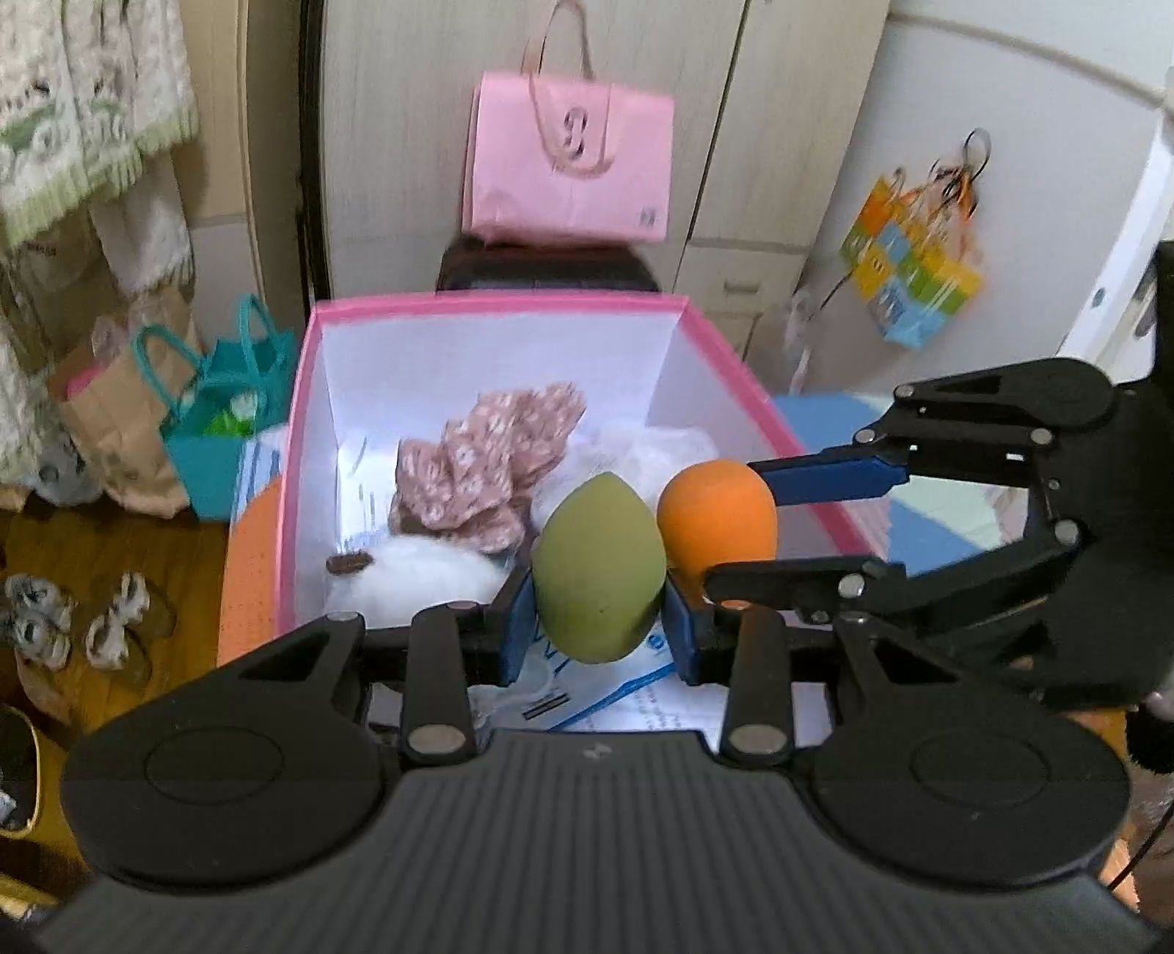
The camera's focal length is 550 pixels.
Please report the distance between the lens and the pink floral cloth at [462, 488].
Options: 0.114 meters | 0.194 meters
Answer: 0.194 meters
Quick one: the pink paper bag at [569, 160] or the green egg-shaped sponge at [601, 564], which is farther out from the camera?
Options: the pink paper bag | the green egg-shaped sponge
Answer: the pink paper bag
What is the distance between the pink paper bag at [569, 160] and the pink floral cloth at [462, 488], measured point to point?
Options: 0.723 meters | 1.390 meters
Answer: 0.723 meters
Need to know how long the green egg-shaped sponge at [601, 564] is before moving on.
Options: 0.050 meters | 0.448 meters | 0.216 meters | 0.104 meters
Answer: 0.050 meters
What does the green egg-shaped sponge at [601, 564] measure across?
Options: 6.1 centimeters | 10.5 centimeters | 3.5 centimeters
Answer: 3.5 centimeters
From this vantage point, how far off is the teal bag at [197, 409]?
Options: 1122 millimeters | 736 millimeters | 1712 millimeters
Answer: 736 millimeters
